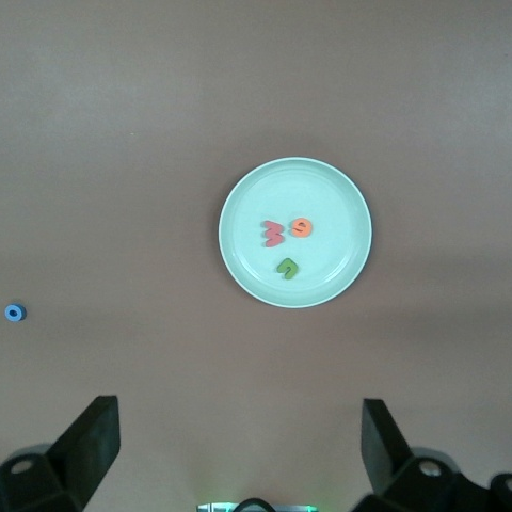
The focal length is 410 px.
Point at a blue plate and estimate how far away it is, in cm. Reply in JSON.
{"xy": [286, 191], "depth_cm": 54.2}
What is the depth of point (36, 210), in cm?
56.1
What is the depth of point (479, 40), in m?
0.503
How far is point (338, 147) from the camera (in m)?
0.535
